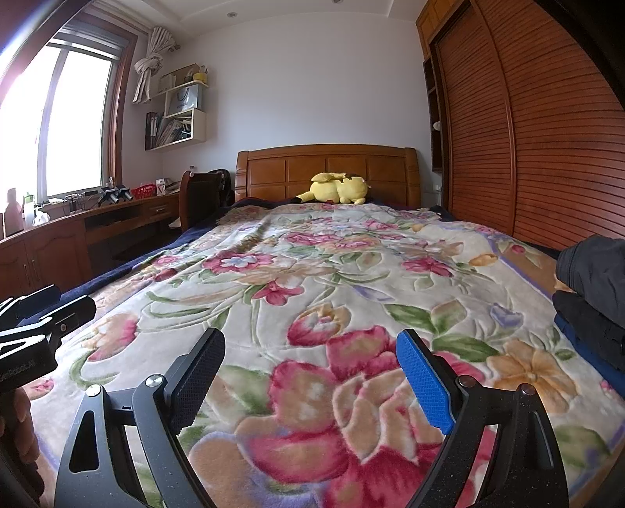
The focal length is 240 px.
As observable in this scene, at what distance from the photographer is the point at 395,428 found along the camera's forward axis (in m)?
0.15

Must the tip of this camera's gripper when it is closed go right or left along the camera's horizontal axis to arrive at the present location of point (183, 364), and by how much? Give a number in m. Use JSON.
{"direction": "left", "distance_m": 0.048}

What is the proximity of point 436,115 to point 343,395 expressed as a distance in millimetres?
2042

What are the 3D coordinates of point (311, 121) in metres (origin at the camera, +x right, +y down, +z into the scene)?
(-0.011, -1.091, 1.671)

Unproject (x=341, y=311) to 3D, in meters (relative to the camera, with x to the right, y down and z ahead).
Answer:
(0.042, 0.069, 0.354)

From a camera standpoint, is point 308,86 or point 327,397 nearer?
point 327,397

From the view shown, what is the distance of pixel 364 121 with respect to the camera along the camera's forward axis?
1.64 m

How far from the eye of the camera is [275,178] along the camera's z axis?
5.657 feet

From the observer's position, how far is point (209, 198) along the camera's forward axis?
136.9 centimetres

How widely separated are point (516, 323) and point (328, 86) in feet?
6.52

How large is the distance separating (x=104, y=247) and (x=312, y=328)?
4.491 feet

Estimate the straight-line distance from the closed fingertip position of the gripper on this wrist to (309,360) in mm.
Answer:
142

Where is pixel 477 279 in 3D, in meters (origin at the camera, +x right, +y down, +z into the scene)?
(0.343, 0.033, 0.431)

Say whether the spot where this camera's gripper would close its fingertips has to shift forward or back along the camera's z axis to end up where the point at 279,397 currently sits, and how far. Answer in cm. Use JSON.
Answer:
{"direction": "forward", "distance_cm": 7.3}

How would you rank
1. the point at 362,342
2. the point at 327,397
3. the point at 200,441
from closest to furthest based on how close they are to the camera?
the point at 200,441 → the point at 327,397 → the point at 362,342

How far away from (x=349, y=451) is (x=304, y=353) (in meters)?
0.14

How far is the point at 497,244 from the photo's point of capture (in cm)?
52.1

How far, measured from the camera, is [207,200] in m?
1.35

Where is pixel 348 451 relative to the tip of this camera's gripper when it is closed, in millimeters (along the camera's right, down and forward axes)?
(24, 99, 10)

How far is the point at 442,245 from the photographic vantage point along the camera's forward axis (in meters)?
0.67

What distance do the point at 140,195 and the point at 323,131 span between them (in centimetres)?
145.8

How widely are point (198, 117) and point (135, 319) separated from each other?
1890mm

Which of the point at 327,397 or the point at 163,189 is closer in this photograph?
the point at 327,397

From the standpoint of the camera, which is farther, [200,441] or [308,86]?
[308,86]

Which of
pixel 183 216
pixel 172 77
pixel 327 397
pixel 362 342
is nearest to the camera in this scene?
pixel 327 397

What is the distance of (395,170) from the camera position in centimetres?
164.6

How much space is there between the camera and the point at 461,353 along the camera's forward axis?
226mm
